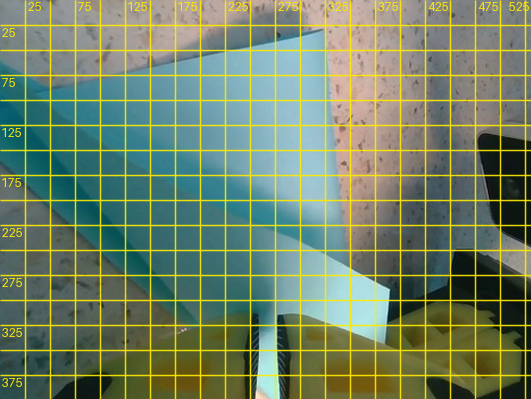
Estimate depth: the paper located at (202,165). Roughly 8.9 cm.
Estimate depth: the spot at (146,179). Roughly 6.9 cm.
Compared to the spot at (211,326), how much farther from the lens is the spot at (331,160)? Roughly 4.0 cm.
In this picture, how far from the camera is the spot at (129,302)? Roughly 8.6 cm.
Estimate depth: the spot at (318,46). Roughly 11.0 cm.
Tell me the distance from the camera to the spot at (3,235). Roughly 6.8 cm.
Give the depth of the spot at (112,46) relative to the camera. Roughly 7.5 cm.
